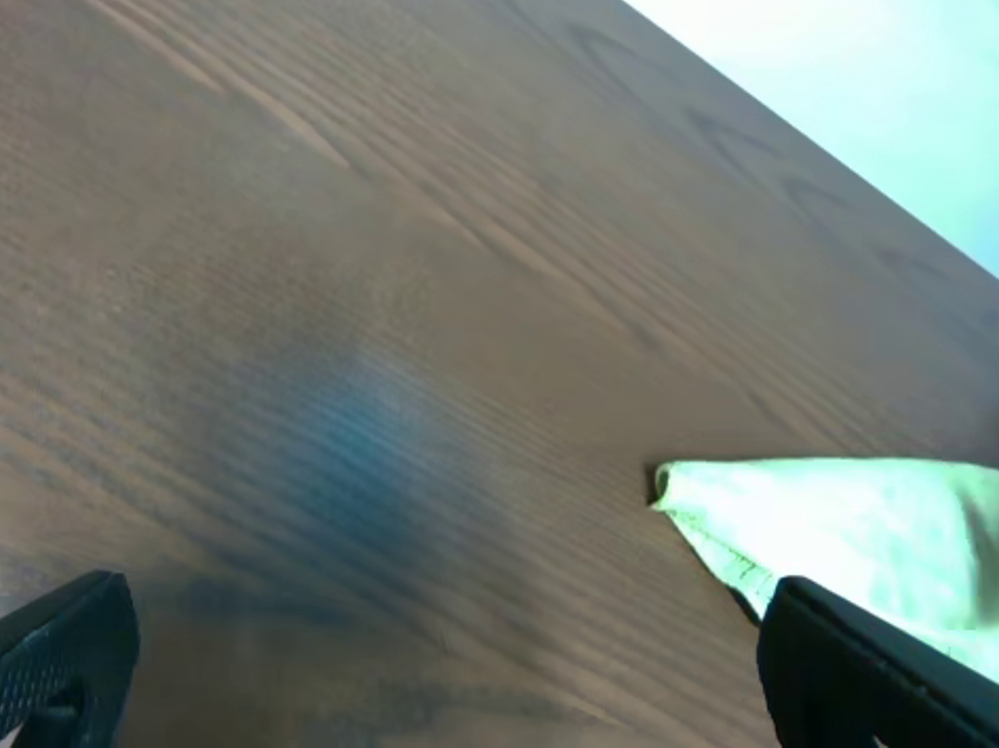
fingertip plane to the cloth at (922, 536)	216 millimetres
